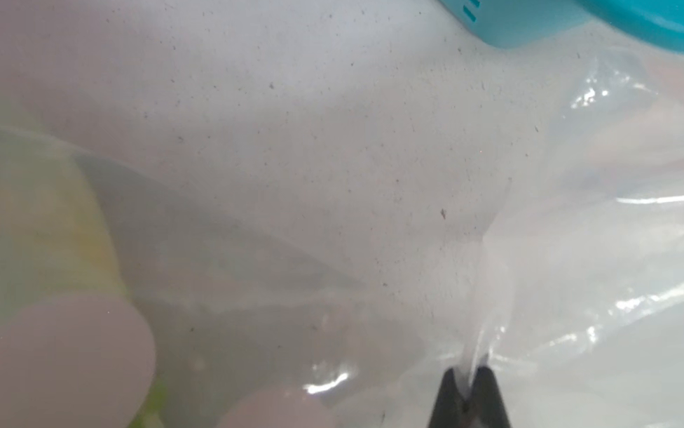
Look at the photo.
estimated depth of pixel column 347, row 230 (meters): 0.15
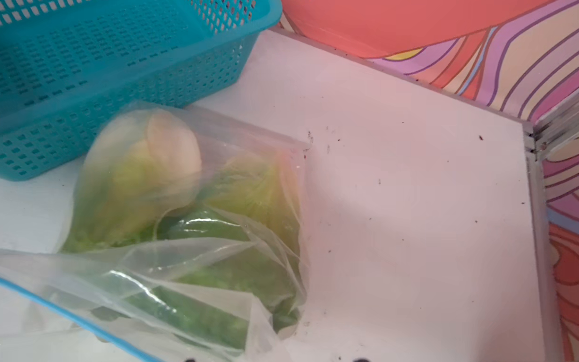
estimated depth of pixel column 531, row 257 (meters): 0.40
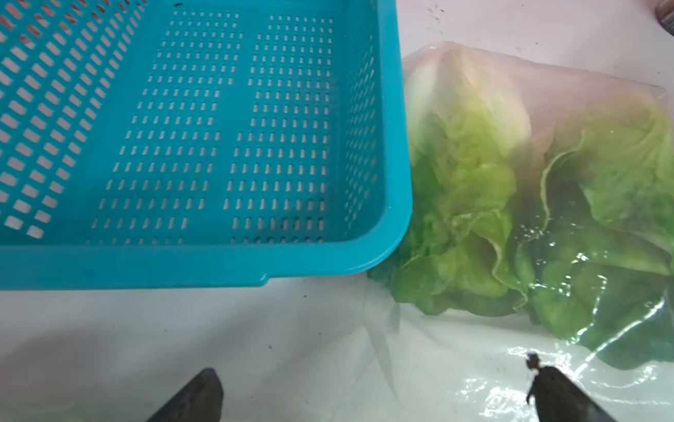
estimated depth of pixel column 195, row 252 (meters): 0.15
